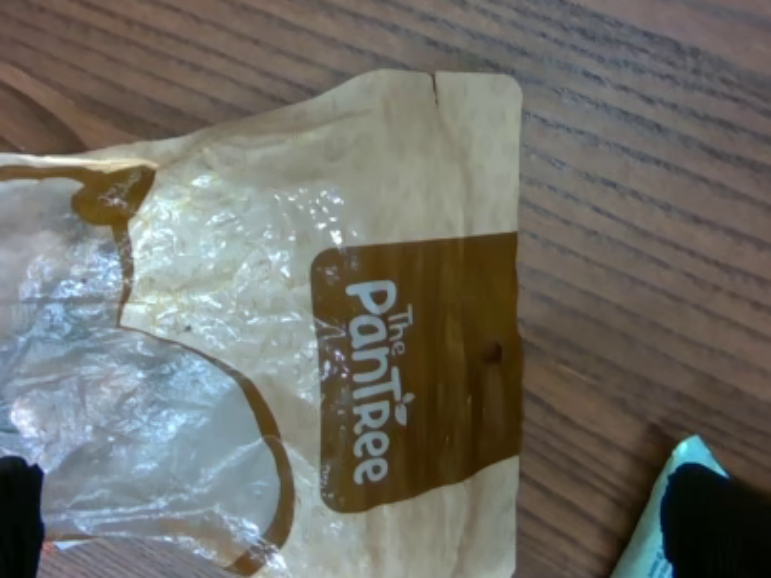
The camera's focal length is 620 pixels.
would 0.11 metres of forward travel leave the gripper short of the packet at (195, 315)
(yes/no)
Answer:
no
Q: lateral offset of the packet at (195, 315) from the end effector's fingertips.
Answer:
left: 1.7 inches
